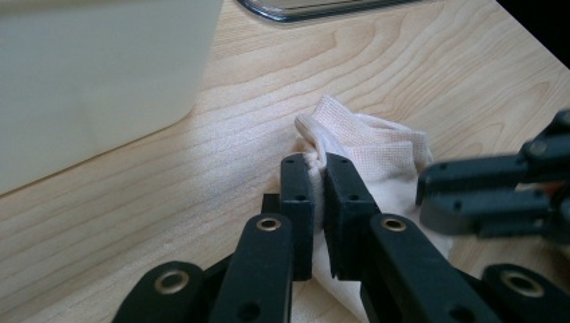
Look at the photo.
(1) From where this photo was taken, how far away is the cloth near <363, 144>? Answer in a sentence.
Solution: The cloth near <363, 144> lies at roughly 15.7 centimeters from the camera.
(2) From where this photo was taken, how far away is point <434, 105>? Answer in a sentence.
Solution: Point <434, 105> lies at roughly 22.3 centimeters from the camera.
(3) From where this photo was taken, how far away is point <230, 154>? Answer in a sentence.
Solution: Point <230, 154> lies at roughly 14.1 centimeters from the camera.
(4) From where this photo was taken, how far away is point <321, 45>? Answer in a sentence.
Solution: Point <321, 45> lies at roughly 20.6 centimeters from the camera.
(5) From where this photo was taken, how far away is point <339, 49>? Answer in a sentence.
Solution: Point <339, 49> lies at roughly 21.2 centimeters from the camera.
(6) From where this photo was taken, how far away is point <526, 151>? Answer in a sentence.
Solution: Point <526, 151> lies at roughly 10.6 centimeters from the camera.
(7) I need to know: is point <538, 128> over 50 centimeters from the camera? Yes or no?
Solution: no
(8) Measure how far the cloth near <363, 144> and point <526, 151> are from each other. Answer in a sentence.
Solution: Between the cloth near <363, 144> and point <526, 151>, the distance is 6.9 centimeters.
